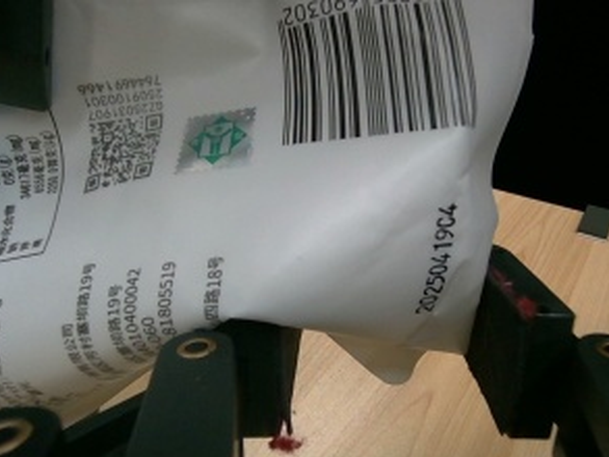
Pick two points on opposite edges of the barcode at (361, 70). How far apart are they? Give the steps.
Actual size ≈ 2.8 cm
Opposite edges: (285, 75), (470, 64)
Size in the image = √((470 - 285)² + (75 - 64)²) = 185 px
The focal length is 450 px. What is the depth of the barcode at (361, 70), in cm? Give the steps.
Distance from the camera = focal length · actual size / size in the image = 450 · 2.8 / 185 = 6.8 cm
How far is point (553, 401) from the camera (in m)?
0.073
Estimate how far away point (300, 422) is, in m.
0.207
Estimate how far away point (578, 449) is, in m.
0.067
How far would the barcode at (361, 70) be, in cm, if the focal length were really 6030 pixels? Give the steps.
Distance from the camera = focal length · actual size / size in the image = 6030 · 2.8 / 185 = 91.3 cm
